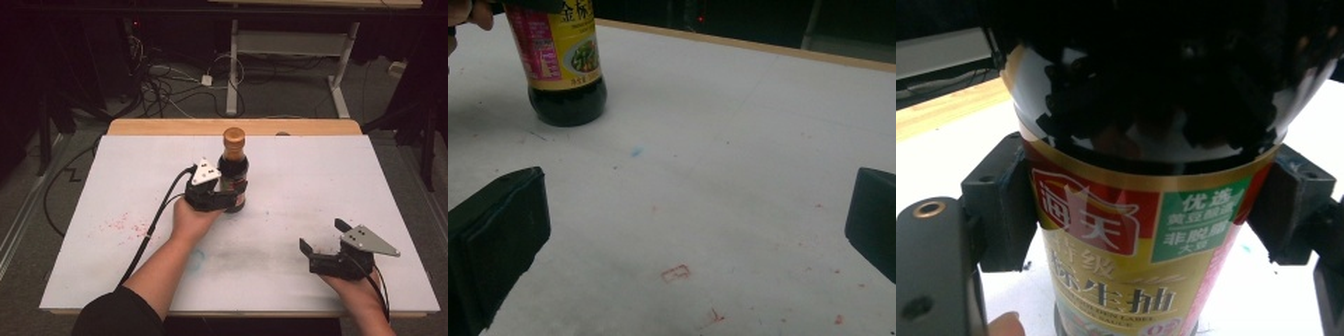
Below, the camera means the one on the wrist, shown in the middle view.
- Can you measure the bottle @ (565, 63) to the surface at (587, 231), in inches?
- Straight line: 5.1 in.
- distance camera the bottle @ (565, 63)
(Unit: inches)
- 8.9 in or so.
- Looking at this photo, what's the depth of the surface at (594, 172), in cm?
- About 21.4 cm.
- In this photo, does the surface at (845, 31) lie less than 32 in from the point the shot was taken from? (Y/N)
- N
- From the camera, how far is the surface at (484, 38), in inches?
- Depth: 18.0 in.
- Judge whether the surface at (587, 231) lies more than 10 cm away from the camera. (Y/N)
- Y
